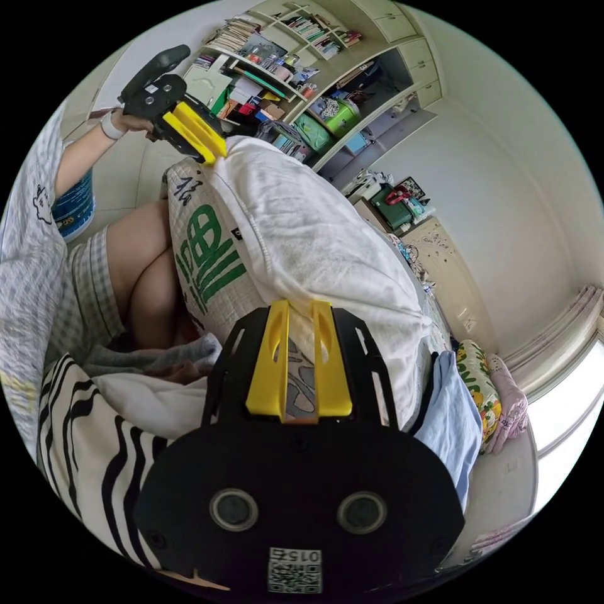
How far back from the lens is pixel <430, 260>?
Around 217.2 cm.
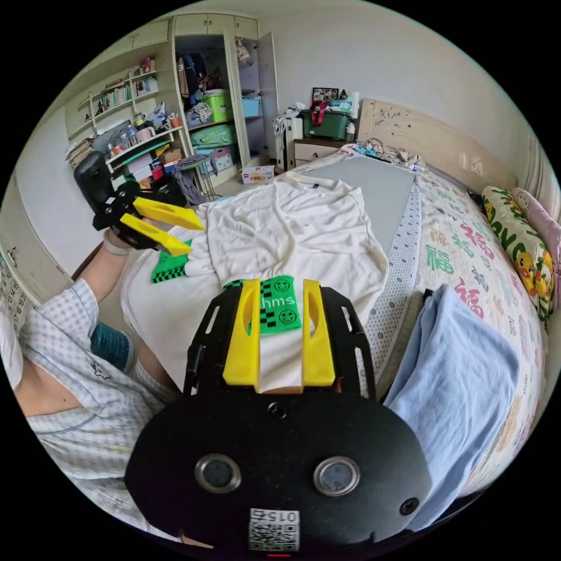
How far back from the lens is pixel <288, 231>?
Around 39.3 cm.
